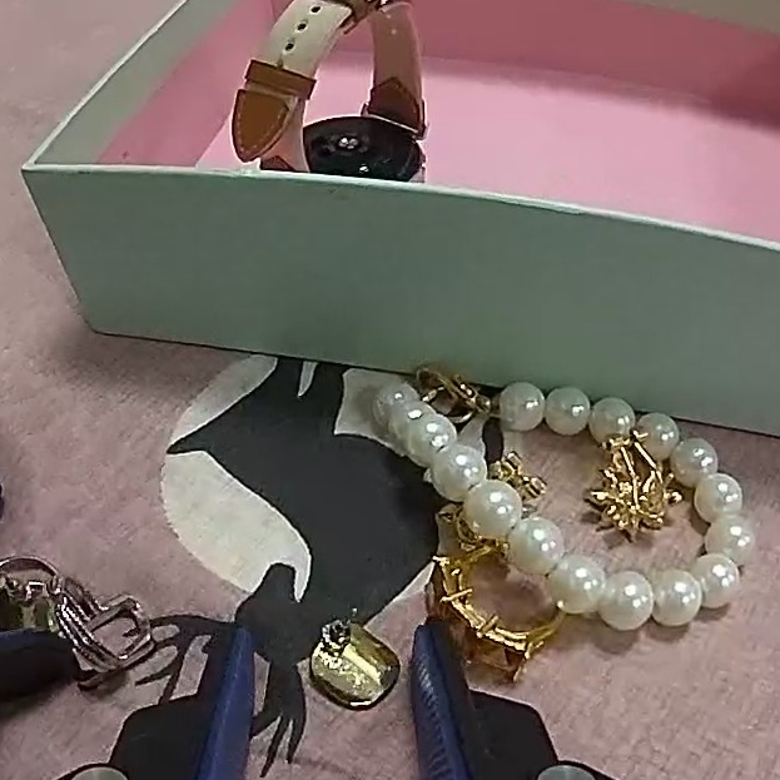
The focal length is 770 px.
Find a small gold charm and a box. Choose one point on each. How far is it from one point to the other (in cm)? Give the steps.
Small gold charm: at (354, 666), depth ≈ 12.3 cm
Box: at (682, 198), depth ≈ 19.4 cm
Offset across the image ≈ 14.3 cm
Depth offset = 19.4 - 12.3 = 7.1 cm
Total distance = sqrt(offset across the image^2 + depth offset^2) = sqrt(14.3^2 + 7.1^2) = 16.0 cm
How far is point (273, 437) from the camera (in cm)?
15.6
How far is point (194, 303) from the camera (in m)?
0.16
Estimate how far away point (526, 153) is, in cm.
20.9
